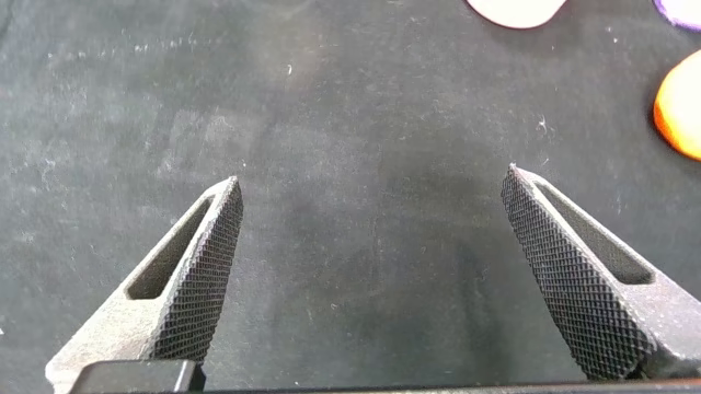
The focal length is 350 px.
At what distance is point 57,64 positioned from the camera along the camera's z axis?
210mm

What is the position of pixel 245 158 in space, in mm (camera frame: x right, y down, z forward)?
(-54, -21, 197)

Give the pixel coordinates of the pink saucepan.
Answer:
(515,9)

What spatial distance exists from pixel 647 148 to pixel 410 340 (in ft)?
0.70

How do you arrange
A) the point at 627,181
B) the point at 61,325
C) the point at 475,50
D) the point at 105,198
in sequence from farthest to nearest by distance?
1. the point at 475,50
2. the point at 627,181
3. the point at 105,198
4. the point at 61,325

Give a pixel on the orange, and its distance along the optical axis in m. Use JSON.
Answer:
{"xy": [682, 109], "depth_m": 0.228}

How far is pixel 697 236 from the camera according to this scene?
0.21 meters

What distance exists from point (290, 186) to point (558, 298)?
135mm

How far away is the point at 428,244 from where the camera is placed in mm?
190

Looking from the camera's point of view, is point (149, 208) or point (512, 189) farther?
point (149, 208)

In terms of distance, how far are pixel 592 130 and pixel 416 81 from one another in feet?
0.41

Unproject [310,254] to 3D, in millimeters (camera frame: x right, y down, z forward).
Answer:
(-17, 30, 181)

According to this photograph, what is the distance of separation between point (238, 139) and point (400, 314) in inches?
5.09

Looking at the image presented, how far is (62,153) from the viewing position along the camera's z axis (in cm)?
18.6

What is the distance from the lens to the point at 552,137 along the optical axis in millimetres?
233

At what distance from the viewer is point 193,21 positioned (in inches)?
9.30

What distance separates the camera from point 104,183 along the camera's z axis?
181 millimetres

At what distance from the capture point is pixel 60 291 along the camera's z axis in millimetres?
162

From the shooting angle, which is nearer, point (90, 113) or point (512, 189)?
point (512, 189)
